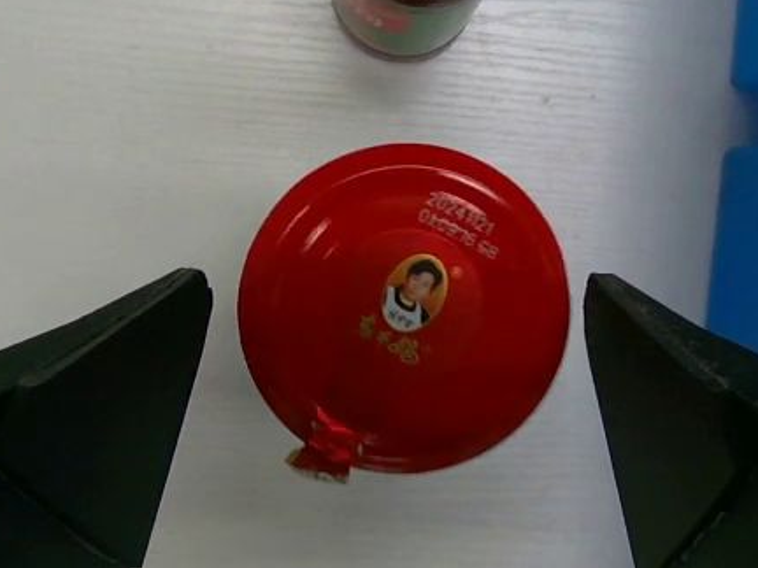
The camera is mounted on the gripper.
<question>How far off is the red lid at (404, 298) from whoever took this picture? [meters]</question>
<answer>Roughly 0.132m from the viewpoint.</answer>
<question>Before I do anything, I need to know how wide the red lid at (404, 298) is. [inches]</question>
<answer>About 2.5in across.</answer>
